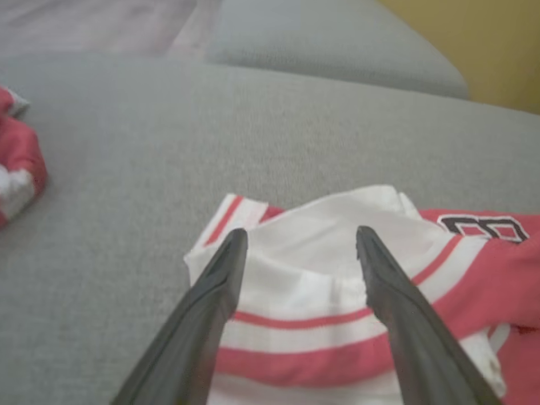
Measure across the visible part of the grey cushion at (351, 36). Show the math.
Real size ≈ 51.5 cm
Edge pixels: (219, 17), (435, 48)
Size in the image = √((435 − 219)² + (48 − 17)²) = 218 px
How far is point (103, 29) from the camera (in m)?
1.261
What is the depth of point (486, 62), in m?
0.611
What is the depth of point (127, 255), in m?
0.141
